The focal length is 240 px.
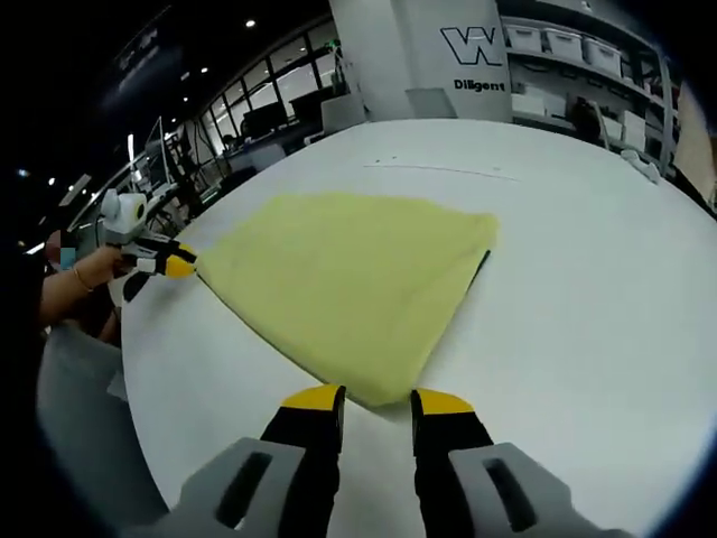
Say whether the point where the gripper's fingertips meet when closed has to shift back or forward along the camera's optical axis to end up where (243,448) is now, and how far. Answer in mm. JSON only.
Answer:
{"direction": "back", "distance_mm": 77}

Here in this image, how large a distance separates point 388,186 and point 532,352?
0.965 feet

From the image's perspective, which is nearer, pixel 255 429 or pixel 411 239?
pixel 255 429

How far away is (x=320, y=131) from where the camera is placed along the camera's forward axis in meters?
2.000

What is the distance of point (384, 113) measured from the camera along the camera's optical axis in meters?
2.009

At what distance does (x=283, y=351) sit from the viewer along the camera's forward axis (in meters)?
0.167

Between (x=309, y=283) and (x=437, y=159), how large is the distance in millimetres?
342

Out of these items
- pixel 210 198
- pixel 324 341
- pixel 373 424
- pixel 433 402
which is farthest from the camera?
pixel 210 198

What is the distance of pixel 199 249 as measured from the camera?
0.360m

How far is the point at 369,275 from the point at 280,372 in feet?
0.350

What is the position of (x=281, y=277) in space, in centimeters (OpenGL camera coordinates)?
(-9.1, 0.3, -22.8)

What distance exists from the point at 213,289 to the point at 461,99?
2647 millimetres

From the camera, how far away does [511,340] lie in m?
0.134

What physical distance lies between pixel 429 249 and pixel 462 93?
255.2 centimetres

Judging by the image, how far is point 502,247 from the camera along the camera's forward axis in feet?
0.643

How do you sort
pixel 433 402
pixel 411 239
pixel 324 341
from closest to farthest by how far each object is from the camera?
pixel 433 402 < pixel 324 341 < pixel 411 239

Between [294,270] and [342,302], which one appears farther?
[294,270]

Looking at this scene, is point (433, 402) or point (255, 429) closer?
point (433, 402)

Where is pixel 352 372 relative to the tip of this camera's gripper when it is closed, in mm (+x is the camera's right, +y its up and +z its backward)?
(-23, -3, -14)

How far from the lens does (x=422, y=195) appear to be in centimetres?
29.3

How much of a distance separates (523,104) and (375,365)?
2024 millimetres

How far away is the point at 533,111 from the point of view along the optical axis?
1110 mm

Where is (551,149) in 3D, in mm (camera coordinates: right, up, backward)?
(451, 328, -393)

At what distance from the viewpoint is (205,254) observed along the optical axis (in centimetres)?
31.9

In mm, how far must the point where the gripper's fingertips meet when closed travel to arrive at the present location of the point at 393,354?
18

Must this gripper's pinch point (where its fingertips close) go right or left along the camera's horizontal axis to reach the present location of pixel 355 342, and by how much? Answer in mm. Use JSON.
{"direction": "left", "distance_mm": 22}

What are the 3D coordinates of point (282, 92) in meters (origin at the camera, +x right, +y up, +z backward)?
(-1.579, 3.361, -3.004)
